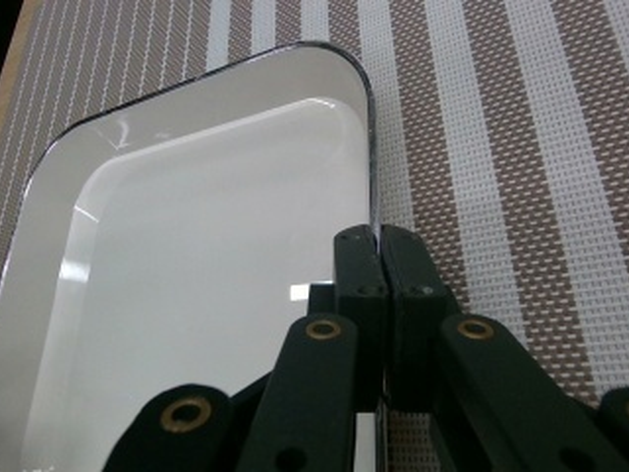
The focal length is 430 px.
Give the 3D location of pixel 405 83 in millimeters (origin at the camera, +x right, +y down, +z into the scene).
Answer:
(28, -46, 129)

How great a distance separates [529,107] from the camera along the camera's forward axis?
0.108 m

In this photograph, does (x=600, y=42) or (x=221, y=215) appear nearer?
(x=600, y=42)

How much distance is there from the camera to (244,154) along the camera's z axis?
15.2 cm

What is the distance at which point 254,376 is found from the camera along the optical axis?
0.117m

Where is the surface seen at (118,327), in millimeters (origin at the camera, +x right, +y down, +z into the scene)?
(-69, 33, 156)

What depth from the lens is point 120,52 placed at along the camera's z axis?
0.703 ft

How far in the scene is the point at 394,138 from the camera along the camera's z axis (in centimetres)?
12.5

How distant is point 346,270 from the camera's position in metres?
0.078

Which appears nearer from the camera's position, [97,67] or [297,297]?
[297,297]

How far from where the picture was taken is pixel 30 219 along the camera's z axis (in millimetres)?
177

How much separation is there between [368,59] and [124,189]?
0.360 ft

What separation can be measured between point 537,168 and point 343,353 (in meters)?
0.075

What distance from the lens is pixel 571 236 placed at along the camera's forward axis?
95 millimetres

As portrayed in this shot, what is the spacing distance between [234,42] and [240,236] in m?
0.085

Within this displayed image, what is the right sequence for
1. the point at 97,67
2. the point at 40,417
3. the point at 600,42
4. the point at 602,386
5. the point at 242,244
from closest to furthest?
the point at 602,386
the point at 600,42
the point at 242,244
the point at 40,417
the point at 97,67

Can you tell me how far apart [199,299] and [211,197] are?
0.119ft

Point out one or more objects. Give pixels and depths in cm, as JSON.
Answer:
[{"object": "placemat", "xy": [561, 197], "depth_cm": 9.8}, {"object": "tray", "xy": [197, 244], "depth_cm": 15.0}]
